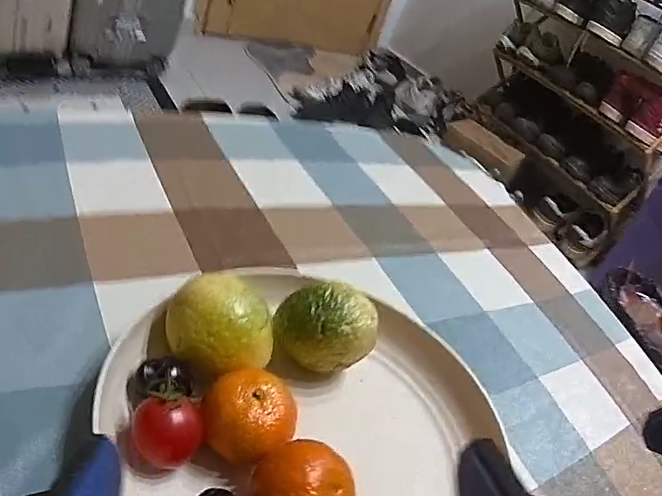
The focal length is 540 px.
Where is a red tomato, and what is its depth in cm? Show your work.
Location: (169, 427)
Opposite edges: (131, 432), (203, 432)
Apparent span = 203 - 131 = 72 px
Real span ≈ 2.9 cm
Depth = focal length * real span / apparent span = 540 * 2.9 / 72 = 21.8 cm
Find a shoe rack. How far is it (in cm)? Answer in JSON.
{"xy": [648, 152], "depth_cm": 124.9}
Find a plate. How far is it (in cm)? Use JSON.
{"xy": [401, 415], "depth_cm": 27.9}
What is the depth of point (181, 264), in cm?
32.2
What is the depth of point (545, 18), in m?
1.534
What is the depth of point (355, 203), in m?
0.437
